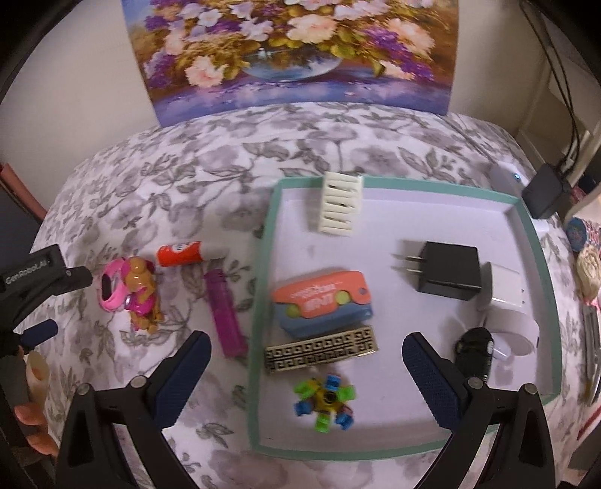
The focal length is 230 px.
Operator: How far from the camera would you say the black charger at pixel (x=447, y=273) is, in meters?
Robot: About 0.156 m.
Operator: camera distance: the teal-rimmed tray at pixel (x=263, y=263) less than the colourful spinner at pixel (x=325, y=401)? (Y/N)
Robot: N.
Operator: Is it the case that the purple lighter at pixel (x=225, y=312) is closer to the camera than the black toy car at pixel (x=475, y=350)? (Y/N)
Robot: N.
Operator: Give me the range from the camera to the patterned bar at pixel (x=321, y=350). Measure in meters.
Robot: About 0.155 m.
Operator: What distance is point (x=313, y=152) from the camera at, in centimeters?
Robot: About 26.7 cm.
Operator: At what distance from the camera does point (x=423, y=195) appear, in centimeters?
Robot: About 21.0 cm.
